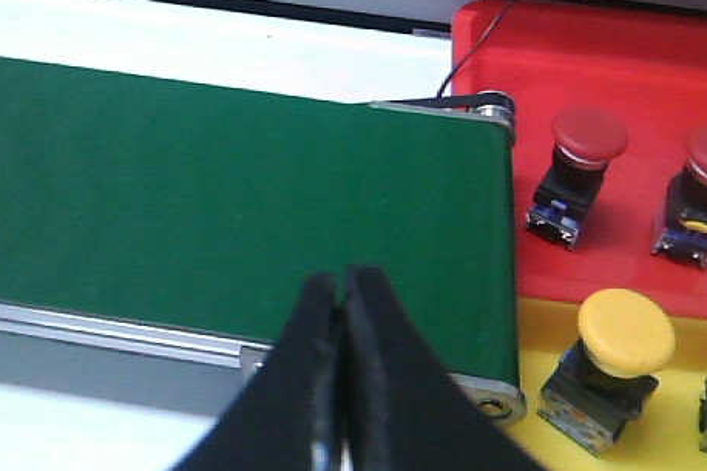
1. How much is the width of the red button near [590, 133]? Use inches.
1.5 inches
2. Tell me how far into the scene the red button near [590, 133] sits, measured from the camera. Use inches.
15.3 inches
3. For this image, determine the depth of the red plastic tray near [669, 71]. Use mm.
544 millimeters
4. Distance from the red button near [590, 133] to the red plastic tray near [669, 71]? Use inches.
7.7 inches
